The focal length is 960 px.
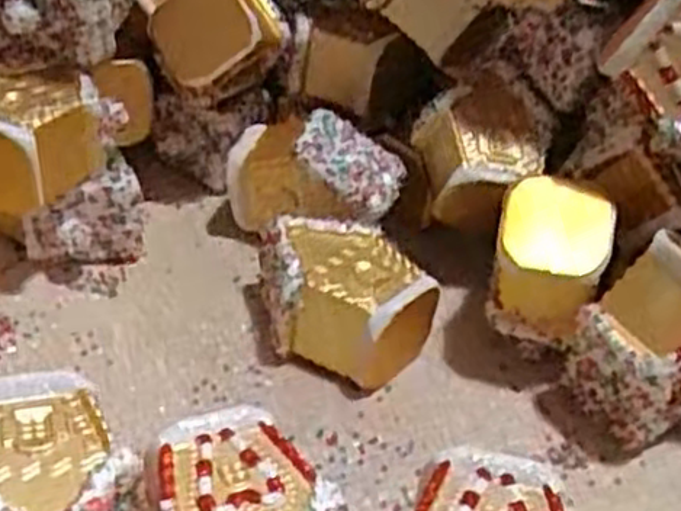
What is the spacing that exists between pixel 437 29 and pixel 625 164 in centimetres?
12.6

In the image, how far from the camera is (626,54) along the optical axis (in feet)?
1.27

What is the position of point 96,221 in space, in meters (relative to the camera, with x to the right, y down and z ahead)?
(-0.117, -0.016, 0.456)

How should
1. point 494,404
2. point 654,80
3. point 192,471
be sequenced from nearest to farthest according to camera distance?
point 192,471
point 654,80
point 494,404

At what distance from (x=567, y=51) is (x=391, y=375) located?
0.18 m

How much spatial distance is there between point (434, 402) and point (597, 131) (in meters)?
0.15

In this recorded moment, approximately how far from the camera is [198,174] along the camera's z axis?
530 mm

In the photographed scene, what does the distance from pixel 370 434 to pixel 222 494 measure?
0.335ft

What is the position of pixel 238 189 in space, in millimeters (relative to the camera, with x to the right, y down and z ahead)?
(-52, -34, 489)

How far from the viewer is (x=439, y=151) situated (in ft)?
1.58

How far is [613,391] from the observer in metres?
0.41

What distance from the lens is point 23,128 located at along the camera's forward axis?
1.339ft

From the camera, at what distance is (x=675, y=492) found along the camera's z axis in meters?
0.40

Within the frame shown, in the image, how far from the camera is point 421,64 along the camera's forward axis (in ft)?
1.69

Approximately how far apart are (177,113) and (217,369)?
0.555 ft

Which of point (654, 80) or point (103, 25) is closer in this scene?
point (654, 80)

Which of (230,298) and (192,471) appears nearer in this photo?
(192,471)

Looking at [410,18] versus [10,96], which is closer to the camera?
[10,96]

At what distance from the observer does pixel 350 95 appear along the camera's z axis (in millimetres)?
528

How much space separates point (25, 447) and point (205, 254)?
0.18 metres

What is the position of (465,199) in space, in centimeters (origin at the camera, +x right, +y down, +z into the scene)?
(6.0, -2.7, 46.5)

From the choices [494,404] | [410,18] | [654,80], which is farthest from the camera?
[410,18]

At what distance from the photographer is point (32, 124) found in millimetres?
411
